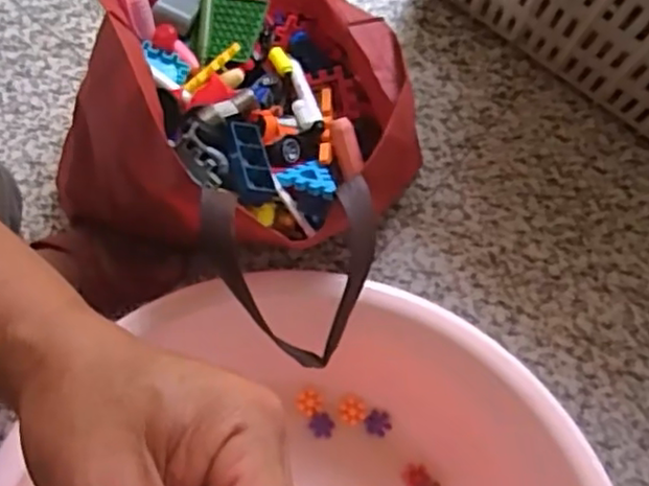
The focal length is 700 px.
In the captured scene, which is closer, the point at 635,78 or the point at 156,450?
the point at 156,450

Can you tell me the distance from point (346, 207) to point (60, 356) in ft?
1.047

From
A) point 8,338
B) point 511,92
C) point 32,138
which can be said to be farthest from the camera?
point 511,92

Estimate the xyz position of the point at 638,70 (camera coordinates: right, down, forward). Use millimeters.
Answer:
(322, -180, 793)

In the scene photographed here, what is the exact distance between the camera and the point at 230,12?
64.4cm

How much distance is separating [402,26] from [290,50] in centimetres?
33.0

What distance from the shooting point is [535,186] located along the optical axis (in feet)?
2.788

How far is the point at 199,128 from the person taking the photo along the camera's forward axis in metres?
0.537

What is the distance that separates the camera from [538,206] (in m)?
0.841

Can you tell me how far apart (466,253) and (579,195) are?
0.156 meters

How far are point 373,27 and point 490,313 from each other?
0.346 metres

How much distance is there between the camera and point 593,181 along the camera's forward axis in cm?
86.4

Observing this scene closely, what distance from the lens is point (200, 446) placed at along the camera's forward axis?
18.4cm

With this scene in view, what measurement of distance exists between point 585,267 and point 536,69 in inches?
10.25

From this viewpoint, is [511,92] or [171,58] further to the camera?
[511,92]

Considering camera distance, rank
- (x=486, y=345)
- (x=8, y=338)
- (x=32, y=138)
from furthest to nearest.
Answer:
(x=32, y=138), (x=486, y=345), (x=8, y=338)

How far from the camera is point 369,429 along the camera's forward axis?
710mm

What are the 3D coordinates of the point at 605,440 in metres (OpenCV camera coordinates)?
(0.277, 0.200, 0.749)

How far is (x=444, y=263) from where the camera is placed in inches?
31.35

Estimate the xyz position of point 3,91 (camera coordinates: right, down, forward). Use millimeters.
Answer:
(-390, -184, 801)

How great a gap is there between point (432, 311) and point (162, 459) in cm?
42.2

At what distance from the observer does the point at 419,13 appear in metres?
0.926
